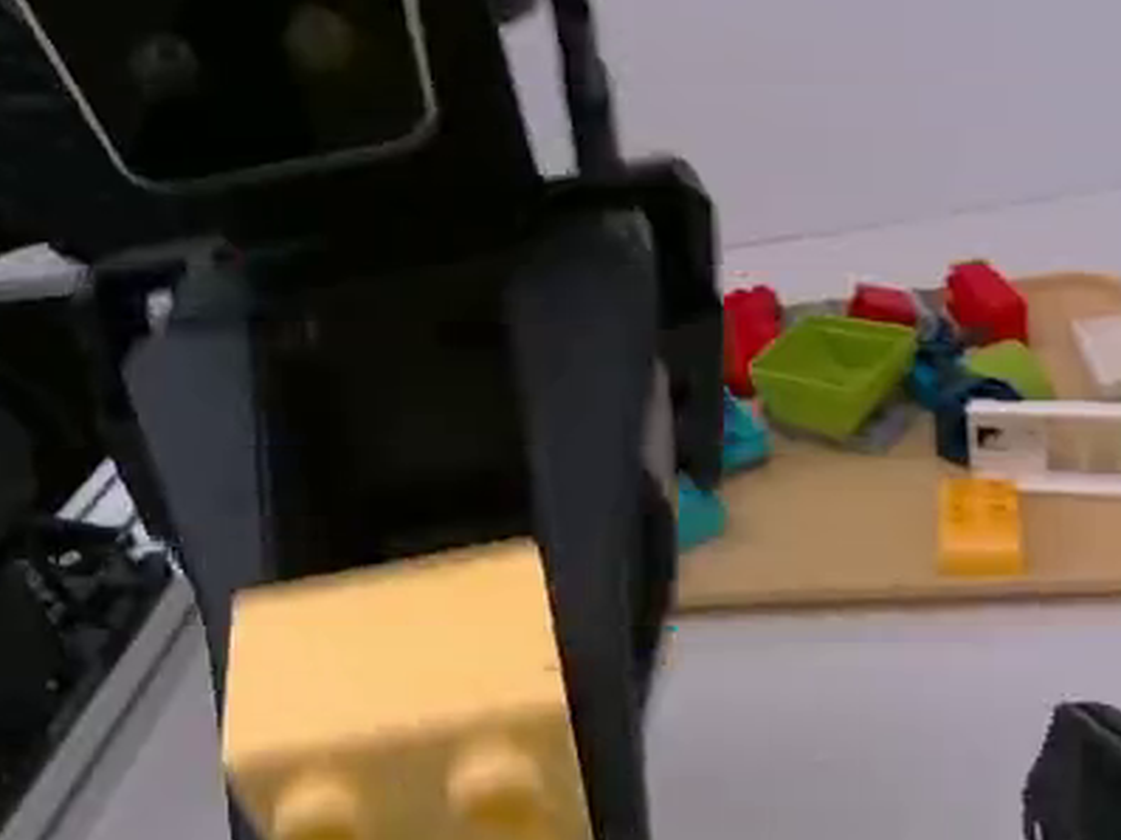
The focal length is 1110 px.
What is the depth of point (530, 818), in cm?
9.5
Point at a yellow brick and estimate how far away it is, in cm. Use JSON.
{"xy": [978, 528], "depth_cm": 46.1}
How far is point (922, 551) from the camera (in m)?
0.483
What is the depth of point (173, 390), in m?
0.148
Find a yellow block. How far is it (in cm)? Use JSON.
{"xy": [406, 737], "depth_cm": 9.7}
